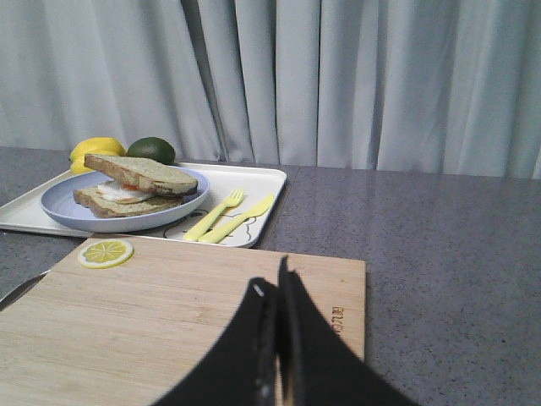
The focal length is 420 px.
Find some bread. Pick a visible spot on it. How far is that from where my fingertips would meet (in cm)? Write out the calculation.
Where the fingertips would meet: pixel (278, 307), depth ≈ 11.7 cm
Bread: pixel (156, 178), depth ≈ 54.8 cm
Forward = object depth - fingertip depth = 54.8 - 11.7 = 43.1 cm
Right of the fingertips ≈ -14.9 cm
Down from the fingertips ≈ -5.2 cm
Total distance = sqrt(forward^2 + right^2 + down^2) = sqrt(43.1^2 + (-14.9)^2 + (-5.2)^2) = 45.9 cm
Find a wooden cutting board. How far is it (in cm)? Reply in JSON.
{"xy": [112, 336], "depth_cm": 35.5}
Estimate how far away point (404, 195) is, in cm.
65.2
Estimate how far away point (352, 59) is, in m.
0.688
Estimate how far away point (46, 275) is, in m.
0.435
